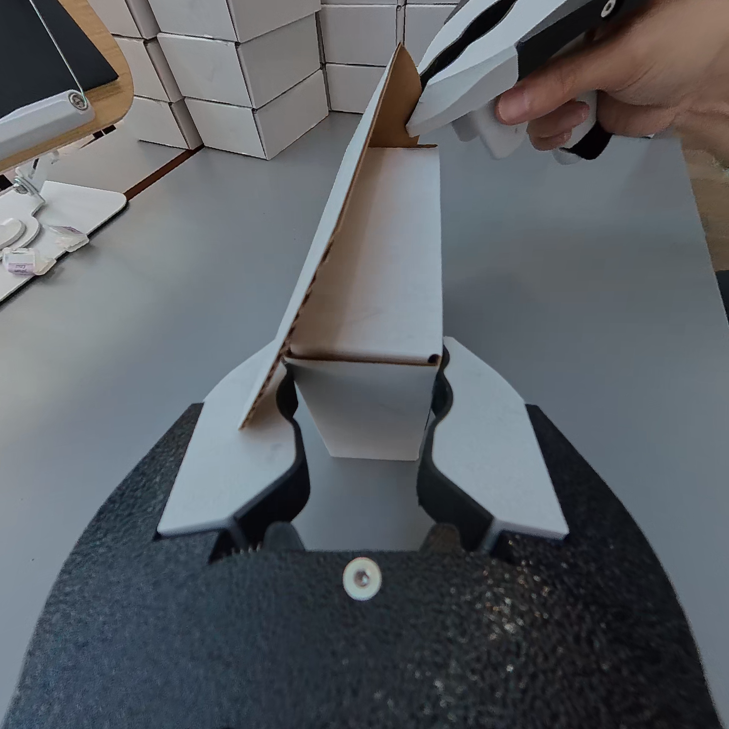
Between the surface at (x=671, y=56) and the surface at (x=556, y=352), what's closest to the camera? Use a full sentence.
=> In this photo, of the surface at (x=671, y=56) and the surface at (x=556, y=352), the one closer to the camera is the surface at (x=671, y=56).
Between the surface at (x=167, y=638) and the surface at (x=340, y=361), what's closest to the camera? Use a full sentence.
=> In this photo, of the surface at (x=167, y=638) and the surface at (x=340, y=361), the one closer to the camera is the surface at (x=167, y=638).
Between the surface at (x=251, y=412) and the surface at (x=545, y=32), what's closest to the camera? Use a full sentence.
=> In this photo, of the surface at (x=251, y=412) and the surface at (x=545, y=32), the one closer to the camera is the surface at (x=251, y=412).
